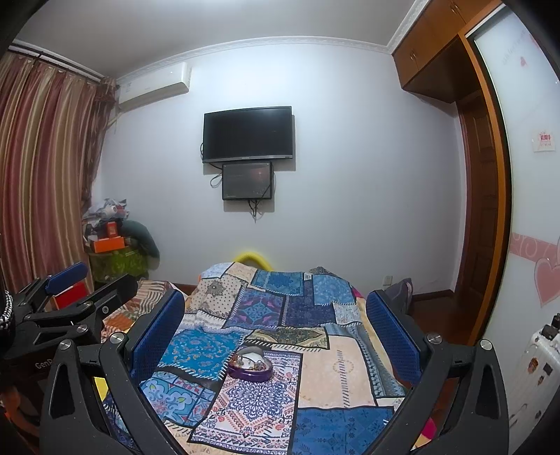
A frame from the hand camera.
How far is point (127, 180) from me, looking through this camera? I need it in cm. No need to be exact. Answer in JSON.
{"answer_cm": 180}
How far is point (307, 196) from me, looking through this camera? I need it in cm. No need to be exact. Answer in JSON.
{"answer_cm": 168}
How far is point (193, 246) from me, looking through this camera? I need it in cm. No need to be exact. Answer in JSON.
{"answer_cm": 182}
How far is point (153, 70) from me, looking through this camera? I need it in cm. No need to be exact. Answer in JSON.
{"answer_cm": 158}
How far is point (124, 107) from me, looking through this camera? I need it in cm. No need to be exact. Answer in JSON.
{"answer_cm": 163}
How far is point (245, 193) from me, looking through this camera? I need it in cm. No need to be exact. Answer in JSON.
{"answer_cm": 164}
